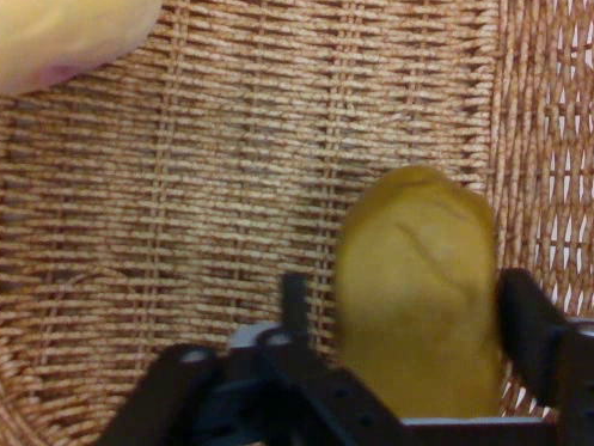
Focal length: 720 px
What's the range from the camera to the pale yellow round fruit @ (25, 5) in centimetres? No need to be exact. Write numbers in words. nineteen centimetres
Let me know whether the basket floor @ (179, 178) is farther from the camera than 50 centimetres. no
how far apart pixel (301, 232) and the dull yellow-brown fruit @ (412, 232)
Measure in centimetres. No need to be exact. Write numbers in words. seven centimetres
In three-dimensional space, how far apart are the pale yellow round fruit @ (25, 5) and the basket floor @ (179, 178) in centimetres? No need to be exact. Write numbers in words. eight centimetres
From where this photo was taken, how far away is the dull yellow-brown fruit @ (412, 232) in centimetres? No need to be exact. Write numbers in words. eighteen centimetres
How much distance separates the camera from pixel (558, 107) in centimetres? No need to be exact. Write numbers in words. twenty-four centimetres
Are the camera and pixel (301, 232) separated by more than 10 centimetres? yes
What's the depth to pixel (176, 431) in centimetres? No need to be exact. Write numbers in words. twelve centimetres
